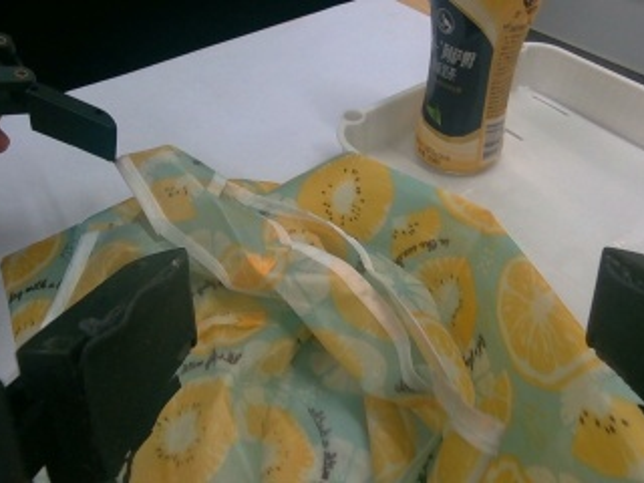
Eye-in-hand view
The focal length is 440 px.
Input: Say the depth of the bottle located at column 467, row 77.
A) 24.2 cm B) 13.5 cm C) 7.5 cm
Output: A
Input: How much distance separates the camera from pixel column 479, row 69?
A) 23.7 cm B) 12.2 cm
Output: A
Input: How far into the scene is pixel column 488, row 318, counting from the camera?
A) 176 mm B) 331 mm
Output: A
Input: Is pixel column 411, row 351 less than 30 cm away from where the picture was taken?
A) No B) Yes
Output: B
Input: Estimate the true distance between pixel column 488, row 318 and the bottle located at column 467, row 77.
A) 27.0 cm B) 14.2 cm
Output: B
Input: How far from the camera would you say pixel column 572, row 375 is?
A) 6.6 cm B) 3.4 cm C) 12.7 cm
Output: C
